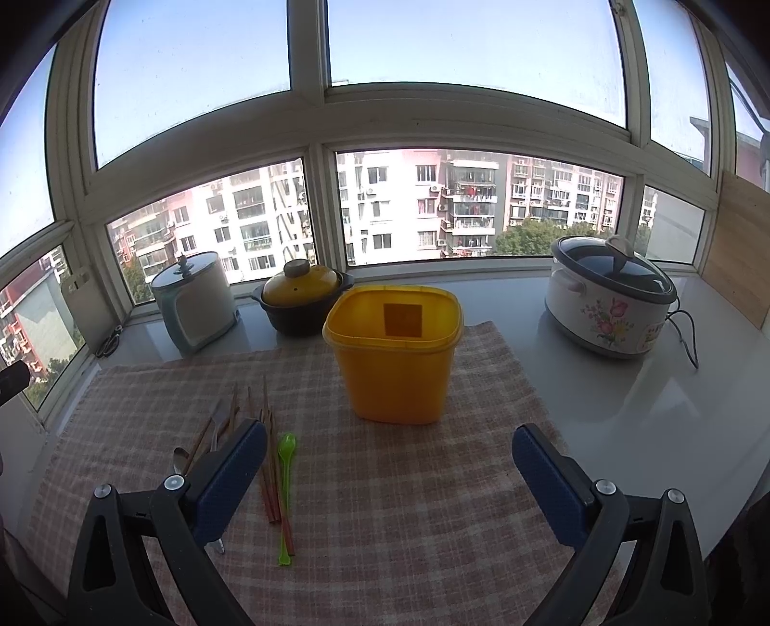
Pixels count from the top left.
Scanning the photo from left to right, which object comes up first: the yellow lid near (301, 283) or the rice cooker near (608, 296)?

the yellow lid

If a marble started at the rice cooker and rolled straight toward the right edge of the photo, would it cross the photo's centre line?

no

